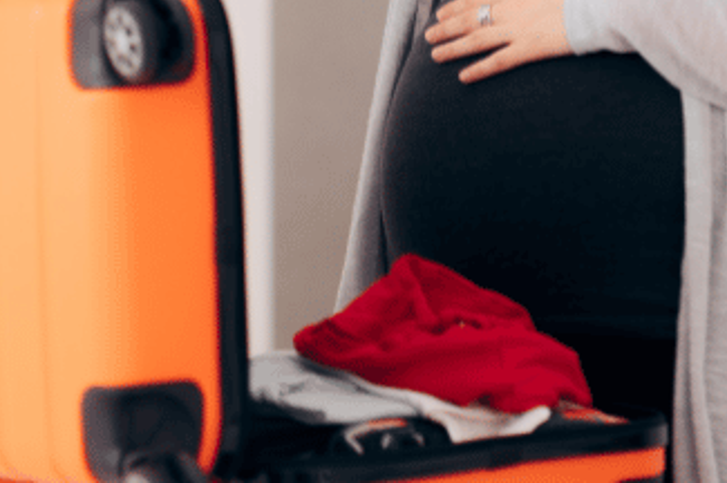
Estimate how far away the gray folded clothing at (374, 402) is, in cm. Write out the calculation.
Edges: (249, 370), (531, 433)
Real span ≈ 19.6 cm
Span in the image = sqrt((531 - 249)^2 + (433 - 370)^2) = 289 px
Focal length ≈ 3210 px
Distance = focal length * real span / span in the image = 3210 * 19.6 / 289 = 217.7 cm
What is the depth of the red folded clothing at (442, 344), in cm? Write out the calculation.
Edges: (337, 312), (591, 404)
Real span ≈ 19.1 cm
Span in the image = sqrt((591 - 337)^2 + (404 - 312)^2) = 270 px
Distance = focal length * real span / span in the image = 3210 * 19.1 / 270 = 227.1 cm
